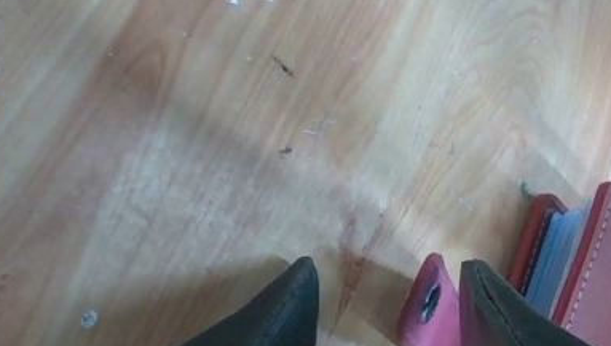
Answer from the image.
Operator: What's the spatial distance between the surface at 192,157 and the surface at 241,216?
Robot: About 0.6 in, straight-line.
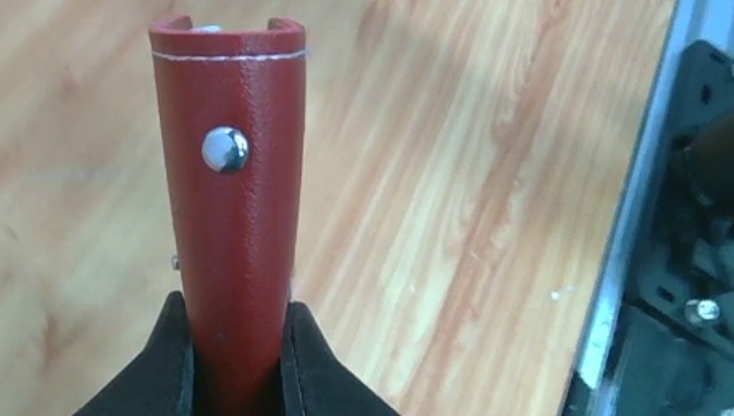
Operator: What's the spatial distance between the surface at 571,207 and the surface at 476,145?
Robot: About 2.3 in, straight-line.
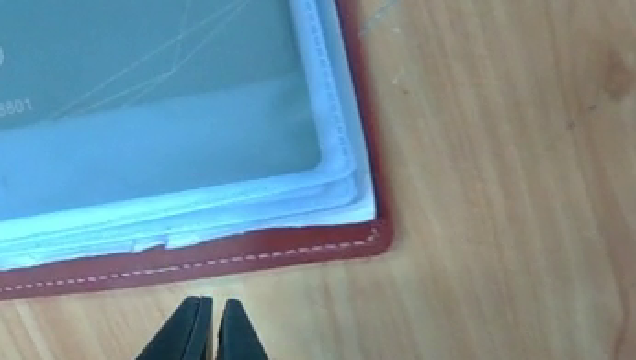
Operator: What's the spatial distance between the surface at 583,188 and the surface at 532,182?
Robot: About 0.4 in, straight-line.
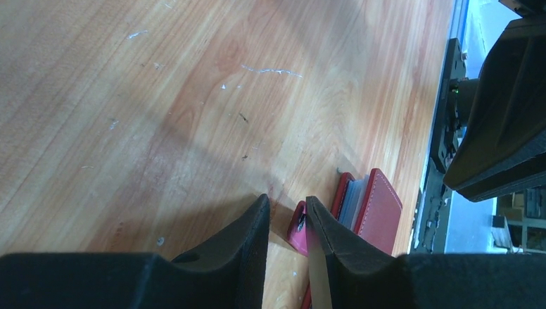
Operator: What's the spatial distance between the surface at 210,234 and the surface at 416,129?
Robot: About 10.5 in, straight-line.
